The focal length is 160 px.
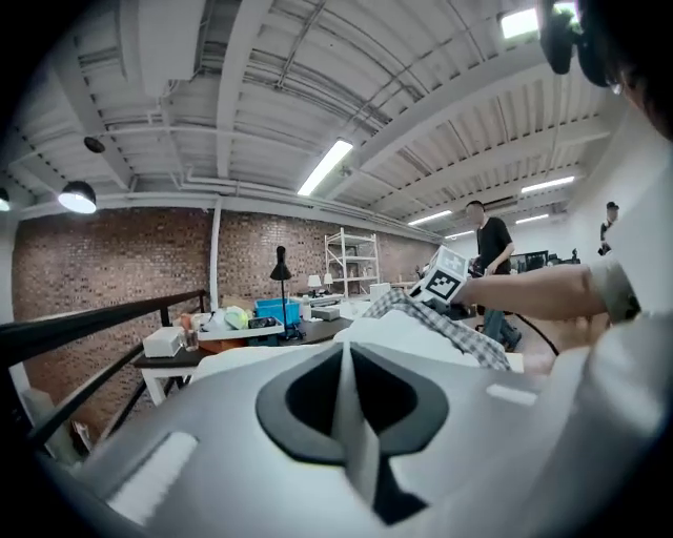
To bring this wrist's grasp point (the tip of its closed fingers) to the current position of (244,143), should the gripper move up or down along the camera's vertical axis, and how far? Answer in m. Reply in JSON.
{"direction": "up", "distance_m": 1.765}

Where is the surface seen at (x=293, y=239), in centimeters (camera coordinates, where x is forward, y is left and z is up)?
(306.9, 94.2, 52.7)

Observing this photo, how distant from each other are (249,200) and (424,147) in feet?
10.352

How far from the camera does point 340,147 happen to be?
1.431 m

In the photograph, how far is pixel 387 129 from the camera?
1.649 m

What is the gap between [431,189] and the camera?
2837mm

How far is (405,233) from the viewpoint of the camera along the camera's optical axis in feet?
16.755

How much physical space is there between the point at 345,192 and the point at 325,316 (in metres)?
3.058

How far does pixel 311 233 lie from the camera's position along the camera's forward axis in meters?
3.309

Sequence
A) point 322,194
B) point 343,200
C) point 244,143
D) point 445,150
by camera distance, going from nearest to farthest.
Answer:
1. point 244,143
2. point 445,150
3. point 322,194
4. point 343,200

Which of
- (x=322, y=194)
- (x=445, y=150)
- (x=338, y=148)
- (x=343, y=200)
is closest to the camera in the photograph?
(x=338, y=148)

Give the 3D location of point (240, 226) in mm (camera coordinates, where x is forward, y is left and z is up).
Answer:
(2510, 1791, 694)

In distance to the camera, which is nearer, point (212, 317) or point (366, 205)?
point (212, 317)

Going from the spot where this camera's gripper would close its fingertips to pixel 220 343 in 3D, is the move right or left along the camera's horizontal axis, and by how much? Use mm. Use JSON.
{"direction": "left", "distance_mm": 517}

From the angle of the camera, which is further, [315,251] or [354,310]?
[315,251]

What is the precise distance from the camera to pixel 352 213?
3787 mm

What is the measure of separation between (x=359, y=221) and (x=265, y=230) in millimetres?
2354

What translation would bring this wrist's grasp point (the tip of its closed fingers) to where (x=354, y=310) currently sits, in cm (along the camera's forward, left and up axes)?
(109.0, -9.7, -29.6)

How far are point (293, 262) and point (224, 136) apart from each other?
2.292 m

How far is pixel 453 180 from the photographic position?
2441 mm

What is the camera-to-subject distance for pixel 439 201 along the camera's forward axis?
386.3 cm

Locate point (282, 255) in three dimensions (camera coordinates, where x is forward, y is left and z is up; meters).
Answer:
(0.792, 0.304, 0.050)

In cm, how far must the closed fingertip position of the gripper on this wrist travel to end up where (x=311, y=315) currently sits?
116.7

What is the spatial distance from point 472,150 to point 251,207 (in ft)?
13.350

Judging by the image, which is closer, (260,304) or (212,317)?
(212,317)

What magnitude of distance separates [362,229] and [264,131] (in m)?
3.124

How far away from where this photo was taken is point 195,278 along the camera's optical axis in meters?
2.012
